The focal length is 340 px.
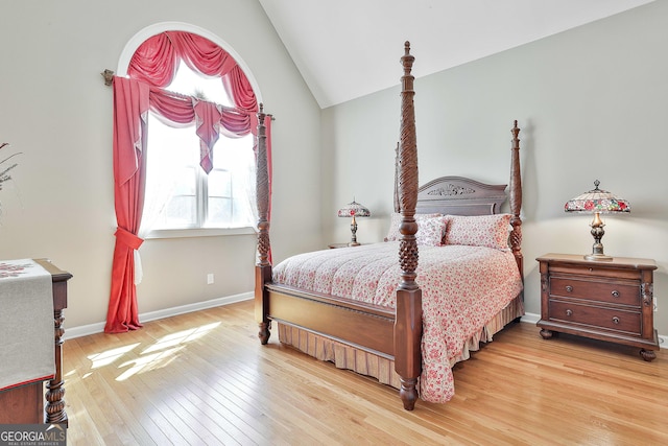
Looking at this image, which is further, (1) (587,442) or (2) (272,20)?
(2) (272,20)

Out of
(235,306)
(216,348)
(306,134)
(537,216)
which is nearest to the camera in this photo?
(216,348)

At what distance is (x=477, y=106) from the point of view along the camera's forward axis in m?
3.73

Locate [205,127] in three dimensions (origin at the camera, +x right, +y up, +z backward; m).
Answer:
(-1.47, 1.08, -3.82)

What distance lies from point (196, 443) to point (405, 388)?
1.08 m

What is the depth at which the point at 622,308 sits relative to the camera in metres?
2.54

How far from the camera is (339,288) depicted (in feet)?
7.47

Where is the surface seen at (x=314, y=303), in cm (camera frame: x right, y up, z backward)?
(-14, -58, -240)

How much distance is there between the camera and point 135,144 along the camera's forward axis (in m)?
3.27

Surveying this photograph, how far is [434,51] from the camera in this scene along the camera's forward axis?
3.83 meters

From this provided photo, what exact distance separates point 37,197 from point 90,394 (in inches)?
71.1

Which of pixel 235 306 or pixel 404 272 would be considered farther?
pixel 235 306

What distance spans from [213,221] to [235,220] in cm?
31

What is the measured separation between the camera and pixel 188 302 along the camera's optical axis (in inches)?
150

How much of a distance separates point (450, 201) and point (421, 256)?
4.98 ft

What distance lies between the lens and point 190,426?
1716 millimetres

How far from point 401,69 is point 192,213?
3.08m

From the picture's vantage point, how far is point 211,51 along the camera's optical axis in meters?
3.89

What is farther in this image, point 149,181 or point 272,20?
point 272,20

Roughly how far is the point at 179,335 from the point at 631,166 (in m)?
4.22

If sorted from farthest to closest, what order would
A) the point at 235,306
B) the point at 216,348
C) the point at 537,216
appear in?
the point at 235,306, the point at 537,216, the point at 216,348

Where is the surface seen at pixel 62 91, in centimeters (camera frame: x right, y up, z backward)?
(-239, 116, -294)

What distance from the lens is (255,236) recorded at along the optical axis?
14.6 feet
